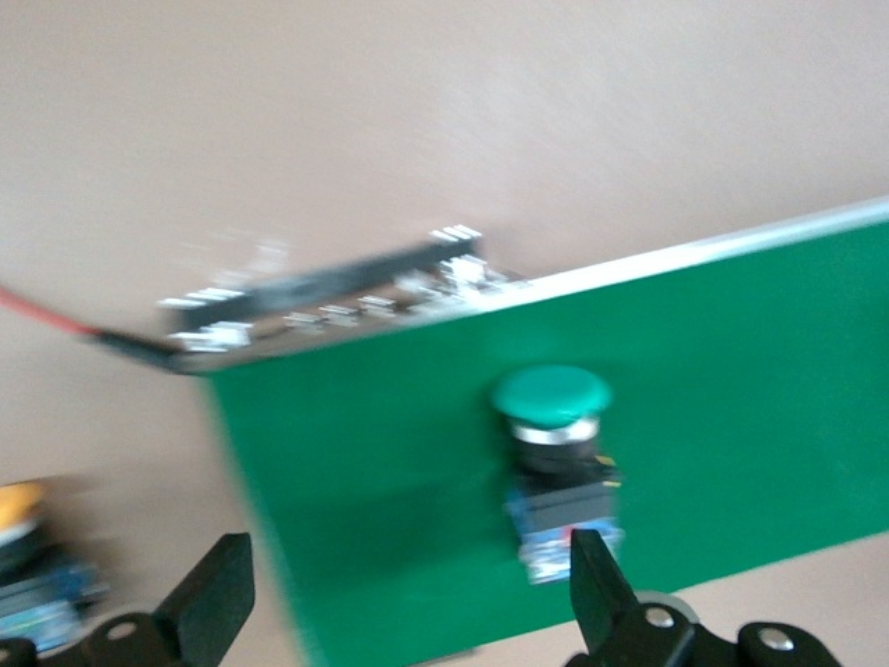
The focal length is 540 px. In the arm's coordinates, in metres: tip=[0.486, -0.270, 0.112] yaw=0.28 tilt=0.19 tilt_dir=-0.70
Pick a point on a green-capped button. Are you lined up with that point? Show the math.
Green-capped button: pixel (554, 459)
Going straight down, the gripper lands at: (408, 462)
Error right in the image ≈ 0.056 m
Error up in the image ≈ 0.006 m
Image right, in the arm's axes = (cos(yaw), sin(yaw)) = (cos(0.28), sin(0.28)) = (0.961, 0.276)
Image up, in the arm's axes = (-sin(yaw), cos(yaw)) = (-0.276, 0.961)
Move = error right * image right + error up * image up = 0.056 * (0.961, 0.276) + 0.006 * (-0.276, 0.961) = (0.052, 0.021) m
Goal = tip + move = (0.486, -0.270) + (0.052, 0.021) = (0.538, -0.249) m
Distance to move = sqrt(0.052^2 + 0.021^2) = 0.056 m
Lined up (within 0.02 m)? 0.056 >= 0.02, so no
